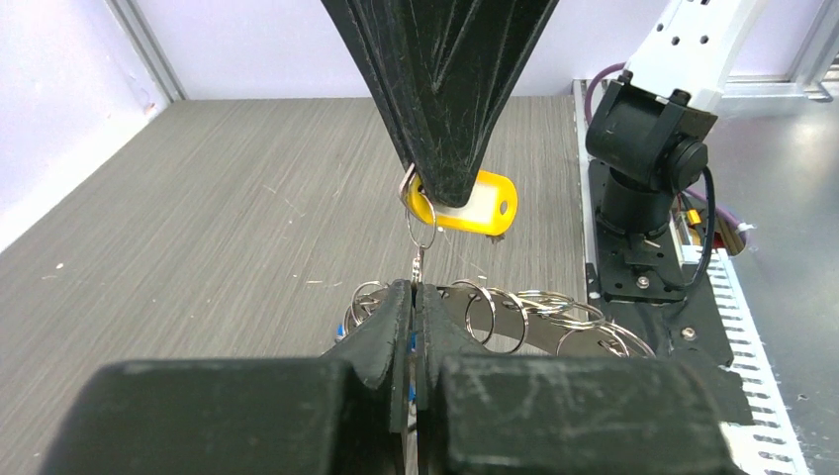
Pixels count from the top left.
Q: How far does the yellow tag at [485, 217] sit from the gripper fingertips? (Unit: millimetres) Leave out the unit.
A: 37
